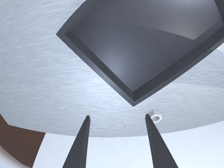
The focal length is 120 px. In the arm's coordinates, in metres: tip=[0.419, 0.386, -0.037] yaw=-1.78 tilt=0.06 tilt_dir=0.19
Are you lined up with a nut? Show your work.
Nut: at (154, 113)
Where the gripper would land: (118, 90)
Gap right in the image ≈ 0.070 m
Gap up in the image ≈ -0.069 m
Image right, in the arm's axes = (cos(yaw), sin(yaw)) = (cos(-1.78), sin(-1.78)) = (-0.208, -0.978)
Image up, in the arm's axes = (-sin(yaw), cos(yaw)) = (0.978, -0.208)
Move = gap right × image right + gap up × image up = 0.070 × (-0.208, -0.978) + (-0.069) × (0.978, -0.208) = (-0.082, -0.054) m
Target = tip + move = (0.419, 0.386) + (-0.082, -0.054) = (0.337, 0.332) m
Distance to move = √((-0.082)² + (-0.054)²) = 0.098 m
Lined up (within 0.02 m)? 0.098 ≥ 0.02, so no
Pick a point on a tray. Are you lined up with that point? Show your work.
Tray: at (146, 40)
Where the gripper would land: (118, 90)
Gap right in the image ≈ 0.039 m
Gap up in the image ≈ 0.067 m
Image right, in the arm's axes = (cos(yaw), sin(yaw)) = (cos(-1.78), sin(-1.78)) = (-0.208, -0.978)
Image up, in the arm's axes = (-sin(yaw), cos(yaw)) = (0.978, -0.208)
Move = gap right × image right + gap up × image up = 0.039 × (-0.208, -0.978) + 0.067 × (0.978, -0.208) = (0.057, -0.052) m
Target = tip + move = (0.419, 0.386) + (0.057, -0.052) = (0.476, 0.334) m
Distance to move = √(0.057² + (-0.052)²) = 0.077 m
Lined up (within 0.02 m)? 0.077 ≥ 0.02, so no
